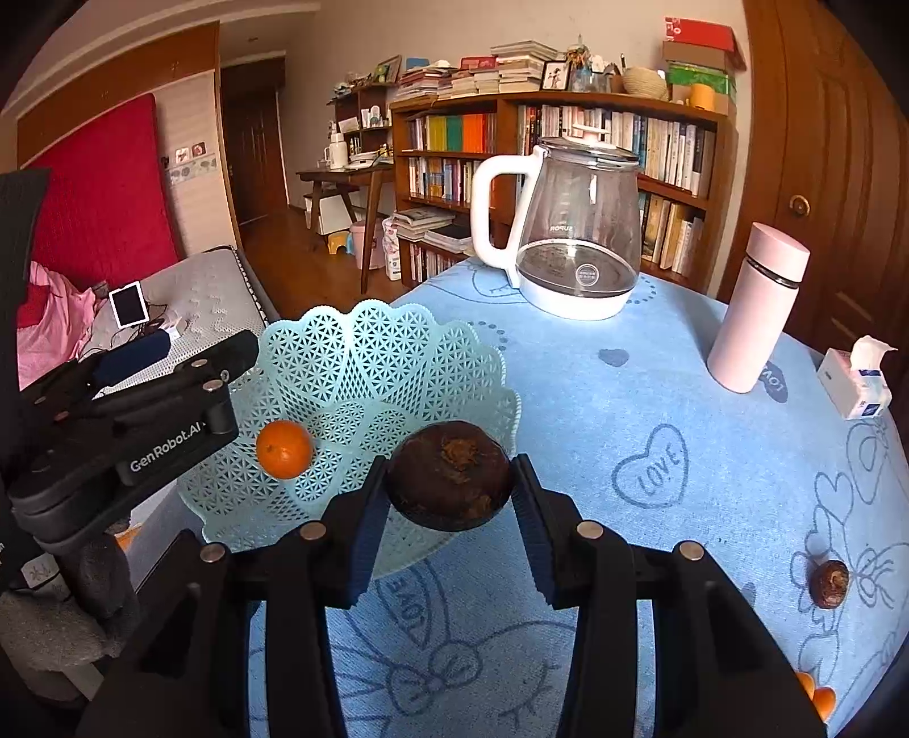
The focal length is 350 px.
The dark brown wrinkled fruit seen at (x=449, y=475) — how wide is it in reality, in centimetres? 3.9 cm
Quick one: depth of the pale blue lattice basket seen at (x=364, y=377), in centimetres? 27.1 cm
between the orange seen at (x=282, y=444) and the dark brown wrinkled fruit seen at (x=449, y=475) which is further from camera The orange
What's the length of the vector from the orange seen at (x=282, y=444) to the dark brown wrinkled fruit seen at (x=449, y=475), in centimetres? 13.2 cm
